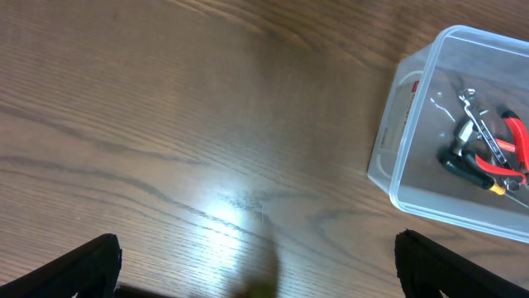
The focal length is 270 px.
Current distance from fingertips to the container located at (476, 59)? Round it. Around 35 cm, I'd say.
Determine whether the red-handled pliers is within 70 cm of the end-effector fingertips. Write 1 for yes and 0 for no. 1
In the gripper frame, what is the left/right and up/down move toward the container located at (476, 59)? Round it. Move 24 cm right and 3 cm up.
